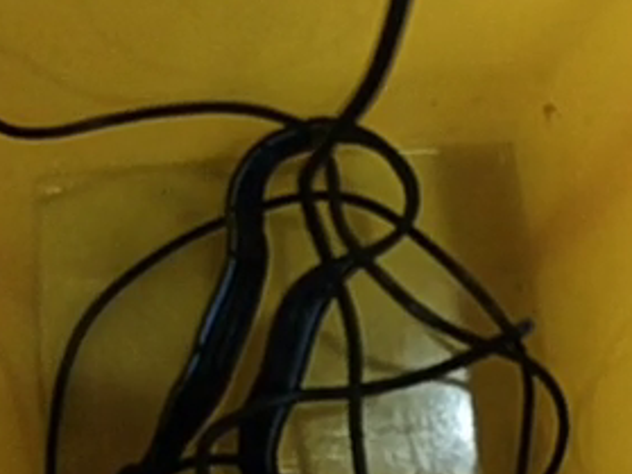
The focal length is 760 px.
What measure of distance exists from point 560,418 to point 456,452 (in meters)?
0.02

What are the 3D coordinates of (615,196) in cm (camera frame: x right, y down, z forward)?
(4.4, -0.6, 10.7)

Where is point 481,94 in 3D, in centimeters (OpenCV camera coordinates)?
(2.9, -2.5, 13.0)

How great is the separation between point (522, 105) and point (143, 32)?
2.71 inches

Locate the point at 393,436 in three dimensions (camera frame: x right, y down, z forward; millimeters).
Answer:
(14, 37, 138)

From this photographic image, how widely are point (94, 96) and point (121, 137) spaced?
0.02m

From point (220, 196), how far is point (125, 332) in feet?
0.11

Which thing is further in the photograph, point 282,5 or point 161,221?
point 161,221

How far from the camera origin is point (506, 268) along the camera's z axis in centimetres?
14.7

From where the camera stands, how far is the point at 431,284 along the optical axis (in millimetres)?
147

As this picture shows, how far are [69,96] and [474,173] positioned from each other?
80 mm

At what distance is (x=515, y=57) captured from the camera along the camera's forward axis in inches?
4.61

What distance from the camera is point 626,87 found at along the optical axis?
10.0cm

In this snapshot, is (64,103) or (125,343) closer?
(64,103)

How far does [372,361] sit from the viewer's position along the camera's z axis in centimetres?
14.2

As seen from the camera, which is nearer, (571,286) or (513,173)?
(571,286)

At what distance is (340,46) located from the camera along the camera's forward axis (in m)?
0.11

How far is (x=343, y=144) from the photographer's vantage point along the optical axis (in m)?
0.14

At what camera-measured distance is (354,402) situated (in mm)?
140

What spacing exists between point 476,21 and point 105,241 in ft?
0.27

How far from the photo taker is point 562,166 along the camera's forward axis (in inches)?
4.96

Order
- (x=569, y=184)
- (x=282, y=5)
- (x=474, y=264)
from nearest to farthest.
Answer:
1. (x=282, y=5)
2. (x=569, y=184)
3. (x=474, y=264)

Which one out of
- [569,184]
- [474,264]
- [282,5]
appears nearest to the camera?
[282,5]
